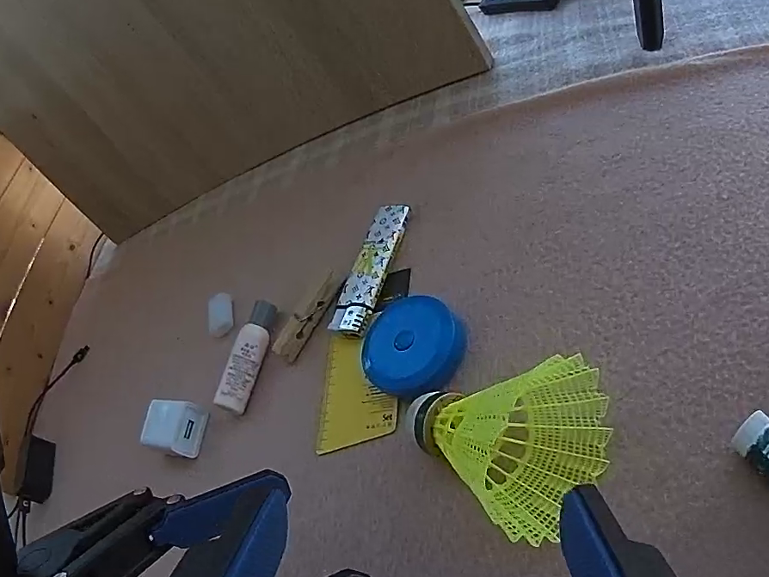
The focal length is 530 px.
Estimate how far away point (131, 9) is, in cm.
31.8
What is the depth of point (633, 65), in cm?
25.5
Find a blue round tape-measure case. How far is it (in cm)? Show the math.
Location: (415, 342)
Opposite edges: (390, 393), (437, 299)
Size in the image = √((437 − 390)² + (393 − 299)²) = 105 px
Physical size ≈ 4.8 cm
Depth = focal length × physical size ÷ size in the image = 530 × 4.8 ÷ 105 = 24.2 cm
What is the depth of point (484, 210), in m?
0.270
